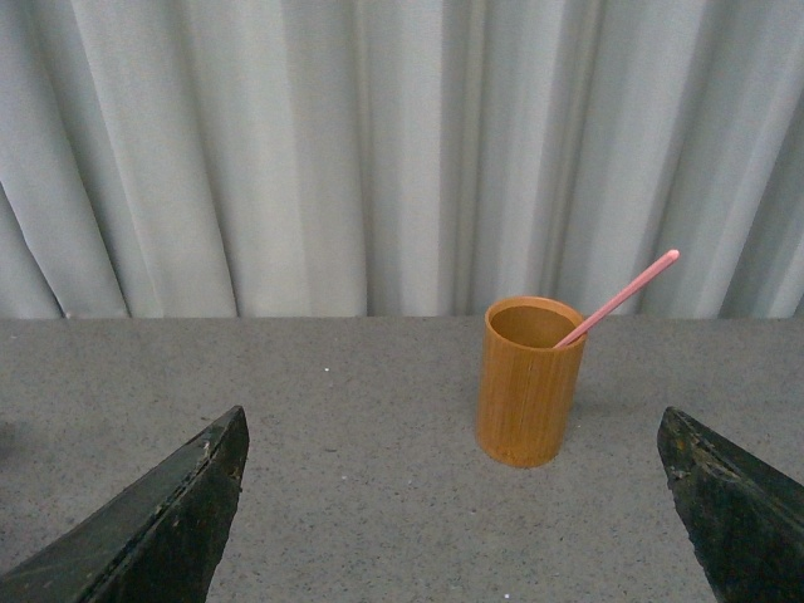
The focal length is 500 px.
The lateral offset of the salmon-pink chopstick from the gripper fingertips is 17 cm right.
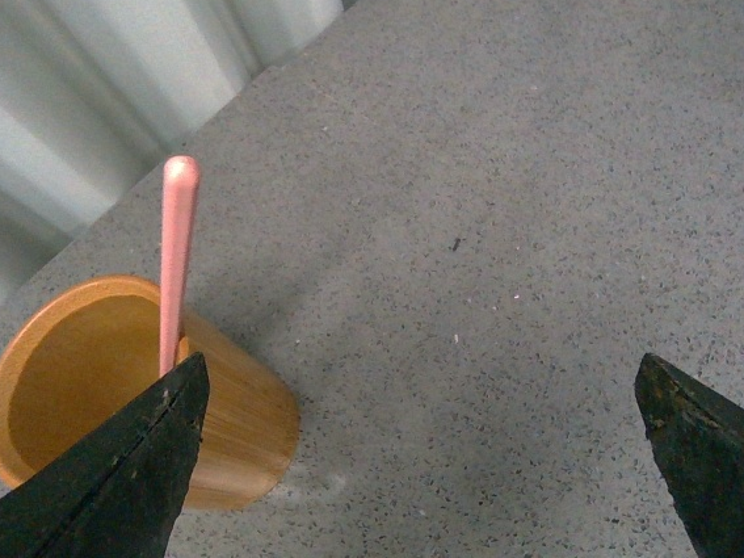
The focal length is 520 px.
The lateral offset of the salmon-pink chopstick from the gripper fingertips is 5 cm left.
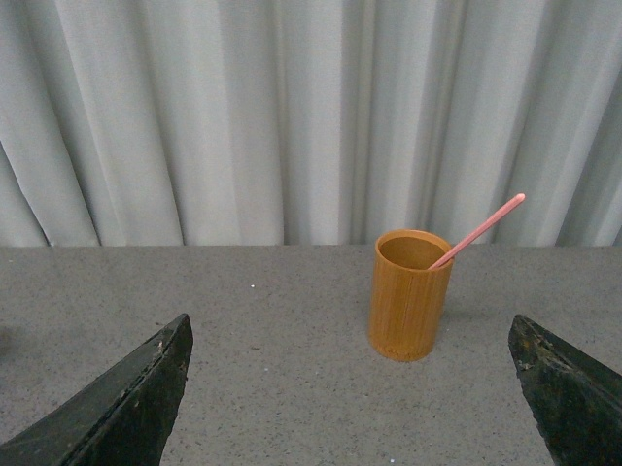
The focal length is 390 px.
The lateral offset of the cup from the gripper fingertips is 9 cm right.
